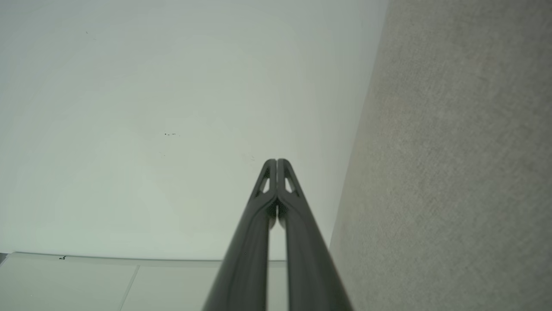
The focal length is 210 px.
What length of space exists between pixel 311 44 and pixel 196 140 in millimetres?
413

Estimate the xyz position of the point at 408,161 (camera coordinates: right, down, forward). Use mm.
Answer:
(131, 6, 207)

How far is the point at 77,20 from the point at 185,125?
34.9 centimetres

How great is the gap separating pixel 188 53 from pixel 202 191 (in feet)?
1.48

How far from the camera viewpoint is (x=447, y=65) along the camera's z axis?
15.8cm

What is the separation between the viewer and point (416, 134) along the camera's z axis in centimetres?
19.5

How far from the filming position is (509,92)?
115 mm

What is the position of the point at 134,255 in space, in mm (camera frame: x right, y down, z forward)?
(-641, 453, 937)

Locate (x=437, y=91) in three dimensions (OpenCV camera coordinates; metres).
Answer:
(0.133, -0.053, 0.170)

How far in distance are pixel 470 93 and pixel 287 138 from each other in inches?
19.55

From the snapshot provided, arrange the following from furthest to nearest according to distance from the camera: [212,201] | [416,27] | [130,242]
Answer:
[130,242] > [212,201] > [416,27]

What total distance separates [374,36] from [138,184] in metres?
0.85

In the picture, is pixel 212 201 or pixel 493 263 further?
pixel 212 201

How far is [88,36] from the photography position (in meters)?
0.49

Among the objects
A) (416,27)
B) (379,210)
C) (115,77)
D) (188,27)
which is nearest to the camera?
(416,27)

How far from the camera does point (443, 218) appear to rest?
0.535 feet

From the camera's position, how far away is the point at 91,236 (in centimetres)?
86.5

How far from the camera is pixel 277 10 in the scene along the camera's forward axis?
1.495 ft

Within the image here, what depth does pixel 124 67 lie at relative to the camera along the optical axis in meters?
0.53

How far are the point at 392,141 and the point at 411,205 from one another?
0.07 meters

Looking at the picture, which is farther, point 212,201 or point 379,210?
point 212,201

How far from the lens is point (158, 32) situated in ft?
1.57

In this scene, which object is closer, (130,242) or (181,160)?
(181,160)
